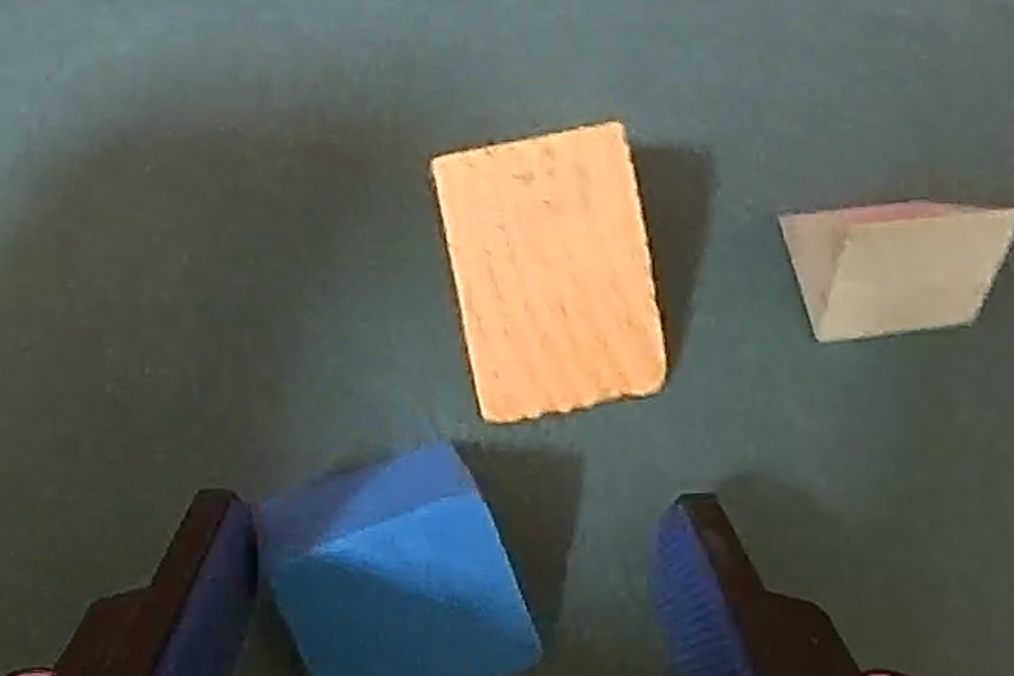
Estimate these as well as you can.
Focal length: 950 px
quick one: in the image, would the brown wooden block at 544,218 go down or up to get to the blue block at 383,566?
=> Down.
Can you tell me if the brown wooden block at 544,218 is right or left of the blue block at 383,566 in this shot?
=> Right.
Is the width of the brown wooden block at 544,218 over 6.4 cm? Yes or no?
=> No.
